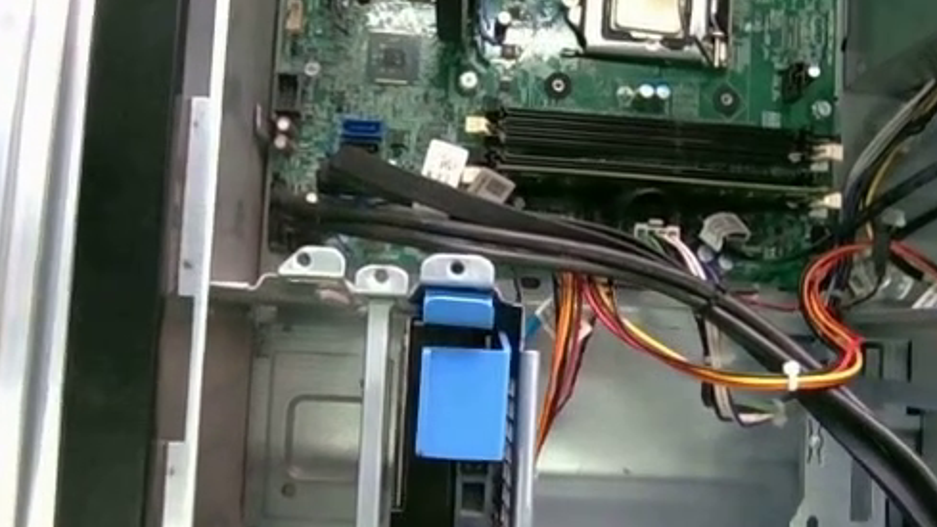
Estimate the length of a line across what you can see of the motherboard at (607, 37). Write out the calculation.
Physical size ≈ 24.6 cm
Edge pixels: (278, 25), (837, 47)
Size in pixels = √((837 − 278)² + (47 − 25)²) = 559 px
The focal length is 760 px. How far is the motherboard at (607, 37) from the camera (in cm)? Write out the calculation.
Distance from the camera = focal length × physical size ÷ size in pixels = 760 × 24.6 ÷ 559 = 33.4 cm
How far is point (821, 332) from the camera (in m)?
0.29
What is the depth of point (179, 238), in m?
0.17
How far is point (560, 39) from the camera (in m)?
0.33
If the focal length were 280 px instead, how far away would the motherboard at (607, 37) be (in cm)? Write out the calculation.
Distance from the camera = focal length × physical size ÷ size in pixels = 280 × 24.6 ÷ 559 = 12.3 cm
